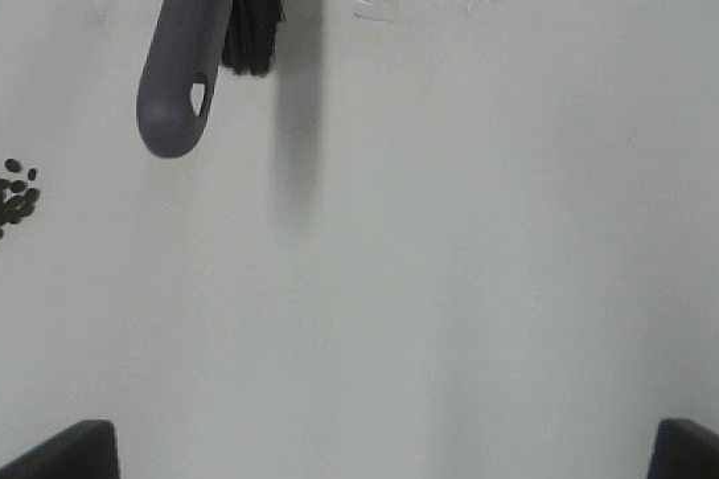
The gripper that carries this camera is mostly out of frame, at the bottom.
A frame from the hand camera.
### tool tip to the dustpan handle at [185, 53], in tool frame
Left by 8.3 centimetres, then up by 6.7 centimetres, then forward by 21.4 centimetres.

